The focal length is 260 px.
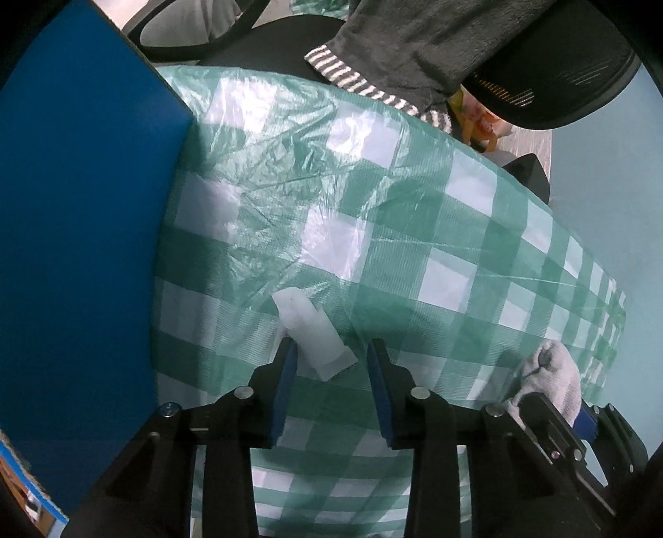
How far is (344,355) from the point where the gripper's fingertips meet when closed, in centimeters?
1.1

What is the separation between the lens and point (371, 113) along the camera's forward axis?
0.115 metres

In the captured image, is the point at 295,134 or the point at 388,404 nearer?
the point at 388,404

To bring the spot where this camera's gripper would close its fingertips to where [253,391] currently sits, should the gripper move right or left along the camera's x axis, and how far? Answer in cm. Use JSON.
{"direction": "left", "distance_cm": 2.6}

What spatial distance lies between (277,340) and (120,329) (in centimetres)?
8.1

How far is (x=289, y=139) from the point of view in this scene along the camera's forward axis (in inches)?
4.45

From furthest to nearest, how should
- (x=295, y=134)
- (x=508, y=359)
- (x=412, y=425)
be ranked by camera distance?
1. (x=508, y=359)
2. (x=295, y=134)
3. (x=412, y=425)

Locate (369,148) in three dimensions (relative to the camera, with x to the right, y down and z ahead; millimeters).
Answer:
(20, -68, 118)

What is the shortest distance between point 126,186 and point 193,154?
0.048 metres

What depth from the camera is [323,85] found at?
11.0 cm

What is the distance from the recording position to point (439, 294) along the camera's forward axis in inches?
5.32

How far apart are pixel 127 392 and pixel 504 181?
0.254 meters

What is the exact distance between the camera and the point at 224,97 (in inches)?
4.09

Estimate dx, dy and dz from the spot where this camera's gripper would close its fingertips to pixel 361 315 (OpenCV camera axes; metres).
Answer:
(0.017, -0.016, 0.001)

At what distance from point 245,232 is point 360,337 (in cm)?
8.1

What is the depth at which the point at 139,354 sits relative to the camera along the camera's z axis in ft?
0.344

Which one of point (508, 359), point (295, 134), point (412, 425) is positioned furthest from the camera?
point (508, 359)

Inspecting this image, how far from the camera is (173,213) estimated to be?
11.2 cm

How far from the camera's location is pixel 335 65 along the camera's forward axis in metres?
0.290

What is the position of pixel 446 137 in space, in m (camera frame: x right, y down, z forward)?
(0.068, -0.083, 0.121)

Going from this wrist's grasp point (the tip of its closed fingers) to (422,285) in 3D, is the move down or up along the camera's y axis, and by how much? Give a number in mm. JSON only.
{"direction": "up", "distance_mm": 32}

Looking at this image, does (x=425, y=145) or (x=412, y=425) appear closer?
(x=412, y=425)

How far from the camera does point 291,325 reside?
128 millimetres

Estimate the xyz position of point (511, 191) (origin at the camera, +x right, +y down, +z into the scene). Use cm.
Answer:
(12.0, -5.8, 13.0)

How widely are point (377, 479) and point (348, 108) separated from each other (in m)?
0.260

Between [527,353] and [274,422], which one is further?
[527,353]

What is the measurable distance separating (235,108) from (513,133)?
0.925 m
